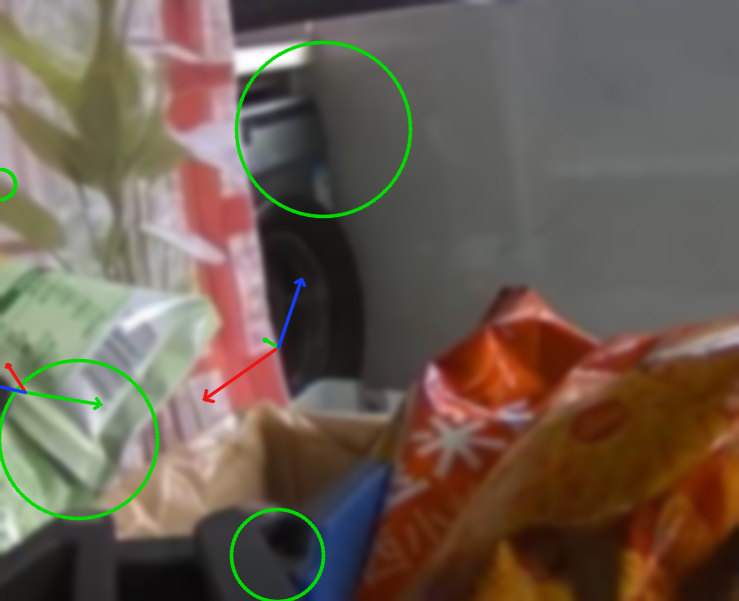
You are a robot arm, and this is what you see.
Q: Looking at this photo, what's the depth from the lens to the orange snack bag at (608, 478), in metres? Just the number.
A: 0.10
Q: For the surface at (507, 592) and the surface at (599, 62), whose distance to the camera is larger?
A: surface at (599, 62)
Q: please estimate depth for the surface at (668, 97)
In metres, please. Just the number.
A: 1.31
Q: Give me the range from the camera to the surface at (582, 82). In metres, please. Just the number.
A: 1.37
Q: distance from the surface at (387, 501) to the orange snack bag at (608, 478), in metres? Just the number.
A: 0.03
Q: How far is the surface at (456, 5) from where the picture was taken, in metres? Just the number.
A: 1.43
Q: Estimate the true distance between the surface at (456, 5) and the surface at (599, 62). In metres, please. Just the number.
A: 0.29
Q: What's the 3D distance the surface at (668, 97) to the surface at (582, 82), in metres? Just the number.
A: 0.16
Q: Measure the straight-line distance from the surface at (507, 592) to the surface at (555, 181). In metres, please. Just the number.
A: 1.41
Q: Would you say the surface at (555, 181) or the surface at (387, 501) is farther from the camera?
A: surface at (555, 181)
